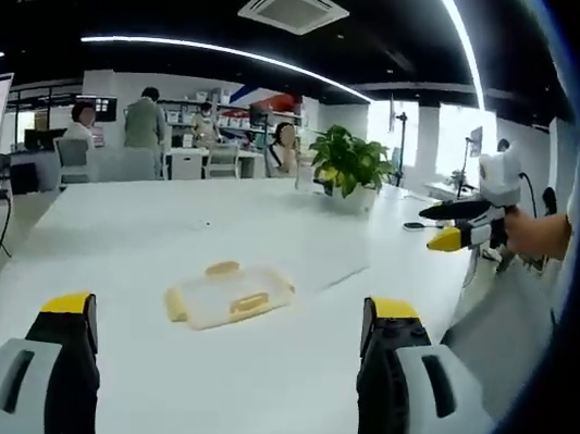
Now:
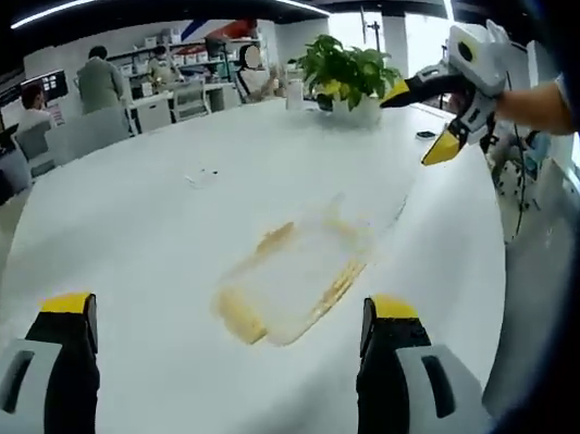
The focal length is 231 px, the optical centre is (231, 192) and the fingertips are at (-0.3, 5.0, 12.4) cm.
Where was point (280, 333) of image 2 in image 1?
[195, 322]
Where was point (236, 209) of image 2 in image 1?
[211, 250]
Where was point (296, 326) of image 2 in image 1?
[208, 322]
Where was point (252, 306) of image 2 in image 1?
[184, 303]
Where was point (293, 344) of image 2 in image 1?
[202, 331]
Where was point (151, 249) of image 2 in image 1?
[142, 258]
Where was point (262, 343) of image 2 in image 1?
[181, 324]
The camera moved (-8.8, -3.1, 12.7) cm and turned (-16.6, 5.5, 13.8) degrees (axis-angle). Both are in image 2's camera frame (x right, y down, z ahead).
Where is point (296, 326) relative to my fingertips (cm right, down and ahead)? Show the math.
Same point in image 1: (208, 322)
Lens distortion: too large to triangulate
Depth ≈ 18.8 cm
Right of the camera ≈ 6.2 cm
Down from the camera ≈ 12.9 cm
Offset = (right, down, depth) − fingertips = (6.2, 12.9, 18.8) − (-0.3, 5.0, 12.4) = (6.5, 7.9, 6.4) cm
Between the fingers? no
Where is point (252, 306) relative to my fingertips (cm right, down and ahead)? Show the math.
Same point in image 1: (184, 303)
Lens distortion: large, but it has little effect on this depth
Corrected for the turn = (184, 303) rotated by (16.6, -5.5, -13.8) degrees = (184, 240)
Parallax in x = 184 − 252 = -68 px
Pixels from centre = 184 − 231 = -47 px
Depth = (focal length × move right − pixels from centre × move ahead) / parallax = (231 × (-8.8) − (-47) × 12.7) / (-68) = (-2032.8 − (-596.9)) / (-68) = -1435.9 / (-68) = 21.1 cm
Right of the camera ≈ 2.1 cm
Down from the camera ≈ 11.5 cm
Offset = (right, down, depth) − fingertips = (2.1, 11.5, 21.1) − (-0.3, 5.0, 12.4) = (2.4, 6.5, 8.7) cm
Between the fingers? no
